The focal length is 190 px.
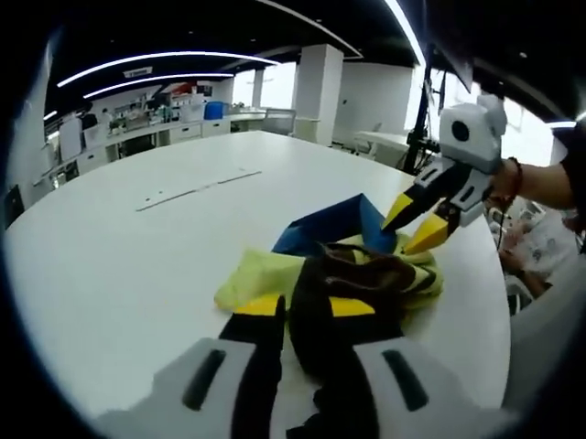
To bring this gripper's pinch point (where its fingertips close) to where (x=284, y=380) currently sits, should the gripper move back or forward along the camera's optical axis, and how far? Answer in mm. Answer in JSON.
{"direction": "back", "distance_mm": 24}

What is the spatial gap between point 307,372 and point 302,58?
5.06 metres

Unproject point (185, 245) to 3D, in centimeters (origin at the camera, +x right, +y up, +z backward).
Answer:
(-14.6, -3.8, -20.9)

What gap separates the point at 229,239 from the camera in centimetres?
23.2

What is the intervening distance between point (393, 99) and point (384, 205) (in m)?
4.77

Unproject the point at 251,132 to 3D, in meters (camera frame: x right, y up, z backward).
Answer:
(-0.290, 0.482, -1.016)

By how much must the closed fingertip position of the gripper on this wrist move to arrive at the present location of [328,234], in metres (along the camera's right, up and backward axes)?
(0.033, 0.029, -0.094)

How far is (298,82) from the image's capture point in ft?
12.37

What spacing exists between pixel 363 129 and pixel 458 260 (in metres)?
4.94

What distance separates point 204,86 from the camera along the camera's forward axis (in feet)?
11.80

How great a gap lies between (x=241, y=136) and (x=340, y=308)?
945mm

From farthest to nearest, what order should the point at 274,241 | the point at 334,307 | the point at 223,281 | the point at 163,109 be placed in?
1. the point at 163,109
2. the point at 274,241
3. the point at 223,281
4. the point at 334,307

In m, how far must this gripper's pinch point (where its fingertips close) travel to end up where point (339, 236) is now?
0.11

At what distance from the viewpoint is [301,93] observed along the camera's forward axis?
12.620ft

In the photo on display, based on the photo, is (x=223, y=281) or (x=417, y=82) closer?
(x=223, y=281)

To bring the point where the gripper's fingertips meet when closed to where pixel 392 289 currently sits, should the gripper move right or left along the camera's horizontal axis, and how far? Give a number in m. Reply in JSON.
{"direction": "right", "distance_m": 0.057}

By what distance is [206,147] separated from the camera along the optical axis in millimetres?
655

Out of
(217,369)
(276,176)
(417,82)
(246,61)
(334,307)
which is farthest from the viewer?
(246,61)

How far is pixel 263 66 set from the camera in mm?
4947

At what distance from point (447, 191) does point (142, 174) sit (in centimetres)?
67.0

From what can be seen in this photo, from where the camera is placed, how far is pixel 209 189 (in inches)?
13.68

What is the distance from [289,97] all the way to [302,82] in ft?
4.05

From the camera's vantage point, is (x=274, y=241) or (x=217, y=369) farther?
(x=274, y=241)

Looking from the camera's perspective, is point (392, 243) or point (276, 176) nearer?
point (392, 243)

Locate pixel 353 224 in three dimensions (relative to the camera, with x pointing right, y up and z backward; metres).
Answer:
(0.059, -0.010, -0.214)

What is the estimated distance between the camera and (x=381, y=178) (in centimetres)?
51.4

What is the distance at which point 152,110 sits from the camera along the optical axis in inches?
135.65
